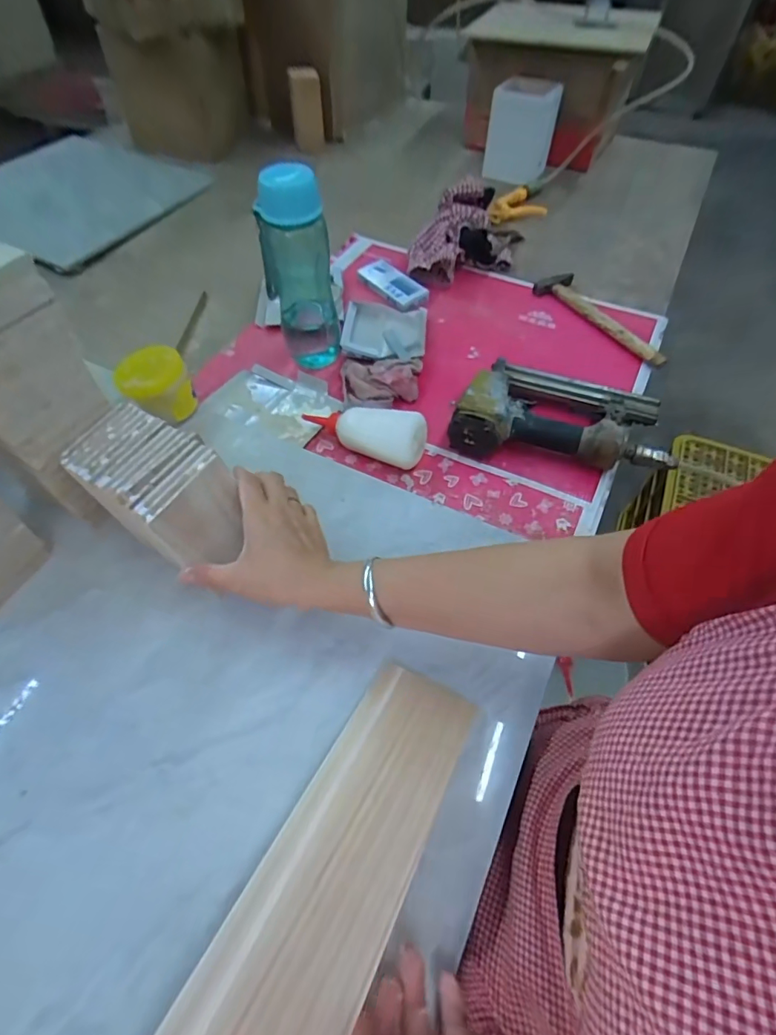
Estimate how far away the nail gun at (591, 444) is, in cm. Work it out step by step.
Edge pixels: (448, 437), (677, 462)
True size ≈ 28.5 cm
Size in the image = √((677 − 448)² + (462 − 437)²) = 230 px
Focal length ≈ 490 px
Depth = focal length × true size ÷ size in the image = 490 × 28.5 ÷ 230 = 60.7 cm
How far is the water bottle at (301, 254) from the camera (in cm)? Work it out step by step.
Edge pixels: (281, 163), (314, 371)
True size ≈ 26.4 cm
Size in the image = √((314 − 281)² + (371 − 163)²) = 211 px
Depth = focal length × true size ÷ size in the image = 490 × 26.4 ÷ 211 = 61.3 cm
